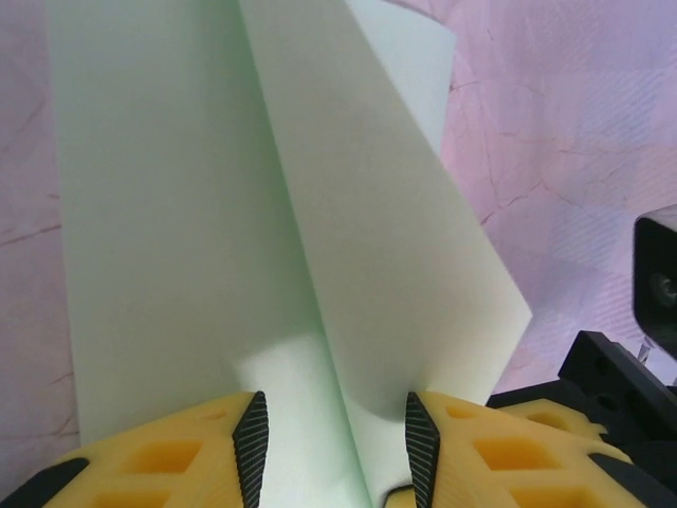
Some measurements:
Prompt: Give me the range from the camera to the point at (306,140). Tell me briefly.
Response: Around 8.6 centimeters.

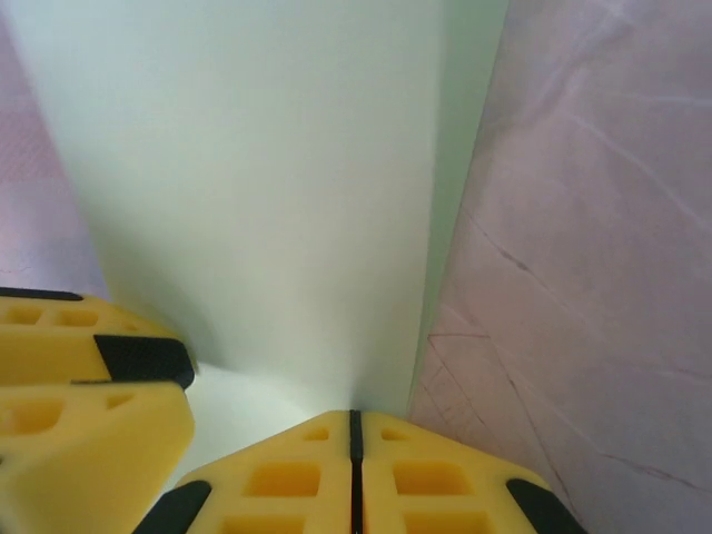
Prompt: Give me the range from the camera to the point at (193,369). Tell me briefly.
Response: Around 12.0 centimeters.

